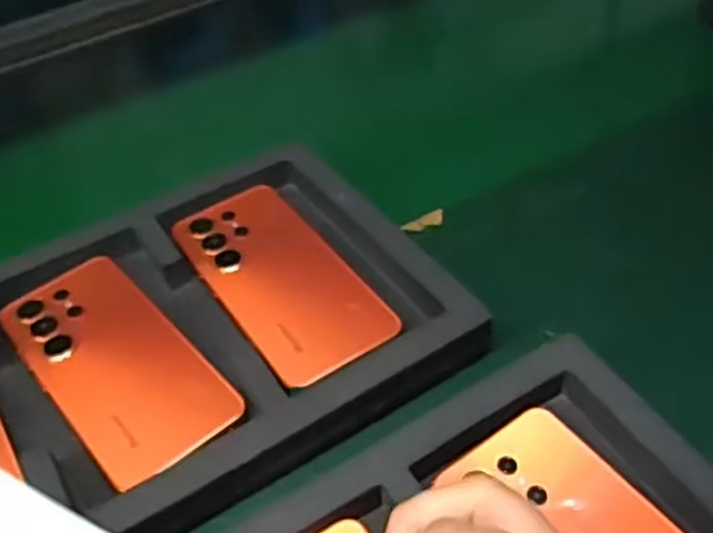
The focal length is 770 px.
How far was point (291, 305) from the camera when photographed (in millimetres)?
457

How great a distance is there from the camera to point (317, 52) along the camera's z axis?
212.6cm

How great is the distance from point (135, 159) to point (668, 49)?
1.37m

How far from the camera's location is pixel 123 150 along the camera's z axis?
2.02m

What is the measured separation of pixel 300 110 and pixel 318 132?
0.316ft

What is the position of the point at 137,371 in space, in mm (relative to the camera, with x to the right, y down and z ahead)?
(-124, 60, 433)

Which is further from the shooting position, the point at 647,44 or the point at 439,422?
the point at 647,44

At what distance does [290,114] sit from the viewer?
2195mm

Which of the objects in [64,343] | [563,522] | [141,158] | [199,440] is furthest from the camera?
[141,158]

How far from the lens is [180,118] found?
2.07 meters

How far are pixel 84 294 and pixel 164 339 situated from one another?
0.230ft

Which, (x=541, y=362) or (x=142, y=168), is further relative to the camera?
(x=142, y=168)

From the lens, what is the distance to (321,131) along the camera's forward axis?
2268mm

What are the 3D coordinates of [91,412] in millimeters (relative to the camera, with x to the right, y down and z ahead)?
(-144, 79, 413)

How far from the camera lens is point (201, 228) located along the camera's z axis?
0.51 meters

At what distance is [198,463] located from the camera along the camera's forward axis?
1.254 feet

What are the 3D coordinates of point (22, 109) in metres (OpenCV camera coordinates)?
(-0.752, -0.354, 1.727)

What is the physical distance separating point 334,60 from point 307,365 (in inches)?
72.64

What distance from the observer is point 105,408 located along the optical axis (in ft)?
1.36

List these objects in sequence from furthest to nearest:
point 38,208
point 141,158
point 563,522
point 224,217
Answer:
point 141,158 > point 38,208 > point 224,217 > point 563,522

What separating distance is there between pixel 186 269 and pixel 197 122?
5.562 feet

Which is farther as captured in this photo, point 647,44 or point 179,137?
point 179,137

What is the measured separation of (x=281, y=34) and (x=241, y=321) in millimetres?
1732
